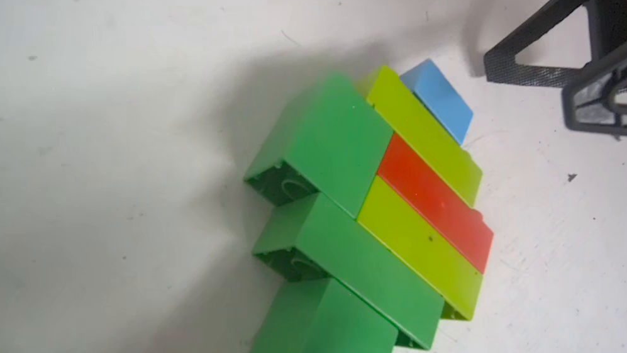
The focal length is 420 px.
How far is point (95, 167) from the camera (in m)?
0.126
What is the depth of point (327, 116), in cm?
14.1
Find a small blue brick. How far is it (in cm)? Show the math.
Location: (426, 80)
Endpoints: (413, 67), (468, 128)
Apparent size = √((468 − 413)² + (128 − 67)²) = 82 px
Actual size ≈ 3.5 cm
Distance = focal length × actual size / apparent size = 420 × 3.5 / 82 = 17.9 cm
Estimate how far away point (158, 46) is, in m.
0.142
